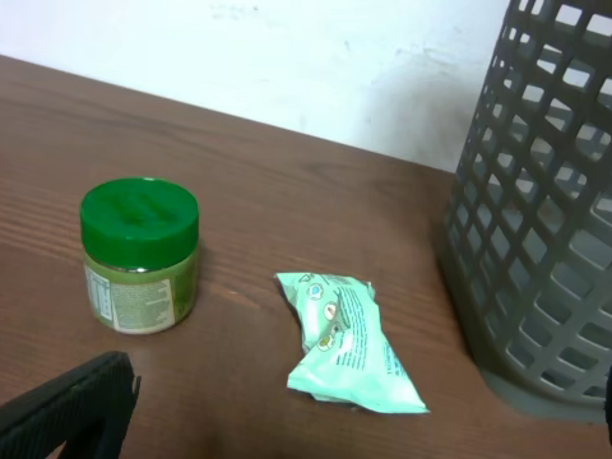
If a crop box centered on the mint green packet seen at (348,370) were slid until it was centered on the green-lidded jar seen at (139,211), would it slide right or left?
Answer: left
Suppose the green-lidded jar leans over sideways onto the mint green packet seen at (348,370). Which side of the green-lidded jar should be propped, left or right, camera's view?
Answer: right
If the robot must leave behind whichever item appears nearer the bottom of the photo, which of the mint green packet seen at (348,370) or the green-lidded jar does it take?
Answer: the green-lidded jar
